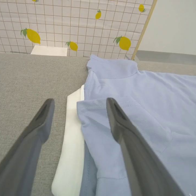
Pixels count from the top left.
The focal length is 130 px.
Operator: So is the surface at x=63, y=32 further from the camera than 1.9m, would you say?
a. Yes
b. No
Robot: b.
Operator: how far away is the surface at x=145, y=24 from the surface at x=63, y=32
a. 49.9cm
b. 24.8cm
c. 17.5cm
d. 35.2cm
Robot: a.
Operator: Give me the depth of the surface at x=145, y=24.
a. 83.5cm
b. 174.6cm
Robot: a.
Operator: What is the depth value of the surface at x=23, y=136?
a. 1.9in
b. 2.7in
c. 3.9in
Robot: b.
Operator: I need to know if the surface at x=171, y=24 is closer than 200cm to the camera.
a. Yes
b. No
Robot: a.
